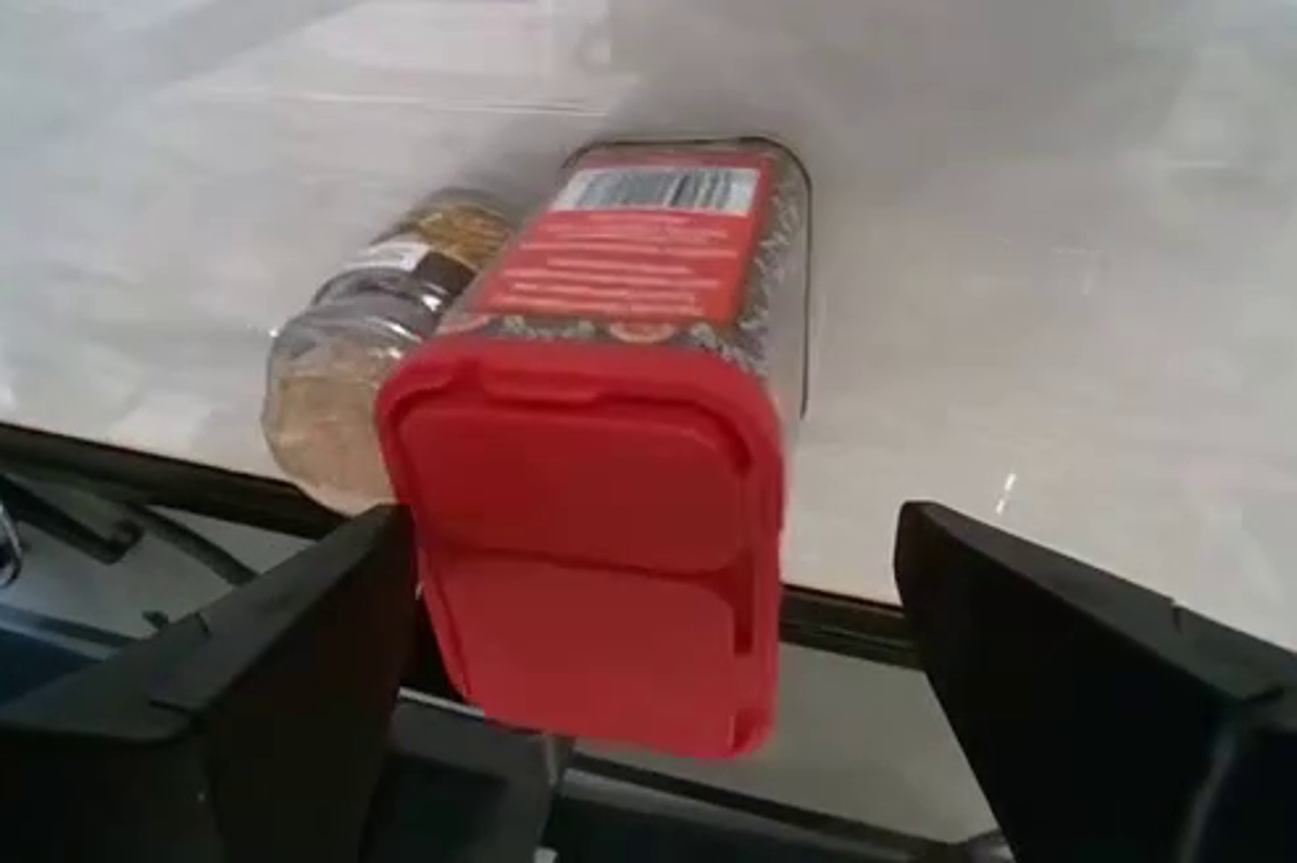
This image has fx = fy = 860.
Operator: how wide the lone red spice box at pixel column 603, row 485 is in mm?
Robot: Approx. 47 mm
Operator: Range to the lone red spice box at pixel column 603, row 485 in mm?
Robot: Approx. 96 mm
Operator: From the image, estimate how long the lone red spice box at pixel column 603, row 485 really is. (in mm)
Robot: Approx. 97 mm
